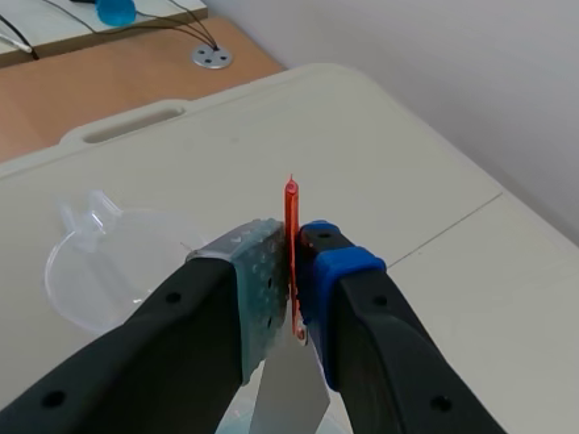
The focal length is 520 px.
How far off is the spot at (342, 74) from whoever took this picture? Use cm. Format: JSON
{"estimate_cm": 62.4}
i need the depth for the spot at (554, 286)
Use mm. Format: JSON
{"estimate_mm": 452}
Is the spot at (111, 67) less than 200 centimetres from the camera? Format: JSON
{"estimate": true}
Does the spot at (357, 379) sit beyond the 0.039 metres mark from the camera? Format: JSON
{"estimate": true}
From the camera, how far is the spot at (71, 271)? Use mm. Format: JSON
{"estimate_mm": 335}
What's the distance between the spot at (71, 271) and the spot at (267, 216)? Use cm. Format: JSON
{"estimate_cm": 18.3}
